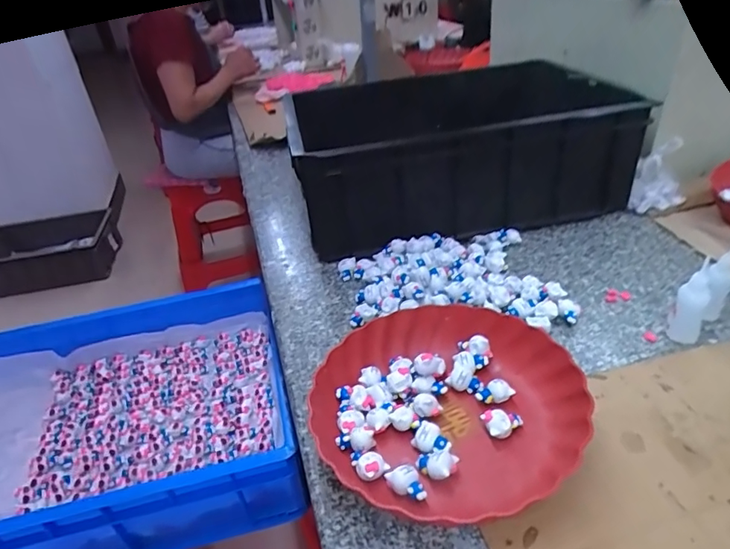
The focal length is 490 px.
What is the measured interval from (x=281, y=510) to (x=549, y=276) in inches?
18.86

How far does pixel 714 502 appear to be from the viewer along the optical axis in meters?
0.384

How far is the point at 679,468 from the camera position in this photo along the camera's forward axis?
410 millimetres

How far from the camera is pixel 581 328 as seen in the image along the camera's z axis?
566mm

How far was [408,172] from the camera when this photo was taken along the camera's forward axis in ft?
2.188

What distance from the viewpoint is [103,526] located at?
595 millimetres

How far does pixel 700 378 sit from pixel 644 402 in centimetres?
6.9

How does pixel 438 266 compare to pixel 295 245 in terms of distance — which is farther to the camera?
pixel 295 245

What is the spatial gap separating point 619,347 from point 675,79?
42.2 cm

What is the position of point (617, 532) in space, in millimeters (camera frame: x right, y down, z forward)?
(192, 196, 370)

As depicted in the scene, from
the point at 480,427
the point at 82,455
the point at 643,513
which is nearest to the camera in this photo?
the point at 643,513

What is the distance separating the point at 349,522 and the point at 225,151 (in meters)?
1.472

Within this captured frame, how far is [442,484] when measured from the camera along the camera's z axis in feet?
1.357

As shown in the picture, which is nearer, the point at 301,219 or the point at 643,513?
the point at 643,513

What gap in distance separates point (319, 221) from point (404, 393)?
0.357m

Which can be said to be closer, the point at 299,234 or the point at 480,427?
the point at 480,427

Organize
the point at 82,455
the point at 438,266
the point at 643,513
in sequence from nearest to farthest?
the point at 643,513 < the point at 438,266 < the point at 82,455

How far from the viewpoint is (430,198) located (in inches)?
27.33

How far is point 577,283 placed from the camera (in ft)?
2.070

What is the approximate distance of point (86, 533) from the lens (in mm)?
600

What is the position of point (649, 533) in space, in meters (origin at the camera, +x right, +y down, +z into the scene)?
(0.216, 0.196, 0.369)

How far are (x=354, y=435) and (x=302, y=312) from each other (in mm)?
229

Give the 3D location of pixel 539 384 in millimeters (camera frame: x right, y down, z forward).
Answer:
(170, 107, 475)
